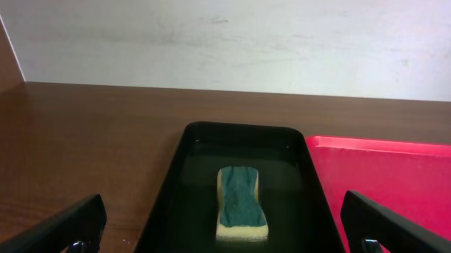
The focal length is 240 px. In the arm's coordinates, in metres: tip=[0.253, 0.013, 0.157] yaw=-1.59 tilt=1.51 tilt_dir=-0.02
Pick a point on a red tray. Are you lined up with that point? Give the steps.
Red tray: at (404, 174)
Going straight down, the gripper lands: below the image
Gap right in the image ≈ 0.283 m
Gap up in the image ≈ 0.213 m
Image right, in the arm's axes = (cos(yaw), sin(yaw)) = (cos(-1.59), sin(-1.59)) = (-0.019, -1.000)
Image up, in the arm's axes = (-sin(yaw), cos(yaw)) = (1.000, -0.019)
Move = gap right × image right + gap up × image up = 0.283 × (-0.019, -1.000) + 0.213 × (1.000, -0.019) = (0.208, -0.287) m
New position = tip + move = (0.253, 0.013) + (0.208, -0.287) = (0.461, -0.274) m
Distance to move = √(0.208² + (-0.287)²) = 0.354 m
Lined up (within 0.02 m)? 0.354 ≥ 0.02, so no
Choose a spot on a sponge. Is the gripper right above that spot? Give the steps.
Sponge: at (241, 226)
Going straight down, the gripper lands: below the image
Gap right in the image ≈ 0.024 m
Gap up in the image ≈ 0.099 m
Image right, in the arm's axes = (cos(yaw), sin(yaw)) = (cos(-1.59), sin(-1.59)) = (-0.019, -1.000)
Image up, in the arm's axes = (-sin(yaw), cos(yaw)) = (1.000, -0.019)
Move = gap right × image right + gap up × image up = 0.024 × (-0.019, -1.000) + 0.099 × (1.000, -0.019) = (0.099, -0.026) m
New position = tip + move = (0.253, 0.013) + (0.099, -0.026) = (0.352, -0.013) m
Distance to move = √(0.099² + (-0.026)²) = 0.102 m
Lined up (within 0.02 m)? 0.102 ≥ 0.02, so no
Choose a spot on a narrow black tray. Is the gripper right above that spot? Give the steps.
Narrow black tray: at (218, 146)
Going straight down, the gripper lands: below the image
Gap right in the image ≈ -0.005 m
Gap up in the image ≈ 0.269 m
Image right, in the arm's axes = (cos(yaw), sin(yaw)) = (cos(-1.59), sin(-1.59)) = (-0.019, -1.000)
Image up, in the arm's axes = (-sin(yaw), cos(yaw)) = (1.000, -0.019)
Move = gap right × image right + gap up × image up = -0.005 × (-0.019, -1.000) + 0.269 × (1.000, -0.019) = (0.269, 0.000) m
New position = tip + move = (0.253, 0.013) + (0.269, 0.000) = (0.522, 0.013) m
Distance to move = √(0.269² + 0.000²) = 0.269 m
Lined up (within 0.02 m)? 0.269 ≥ 0.02, so no
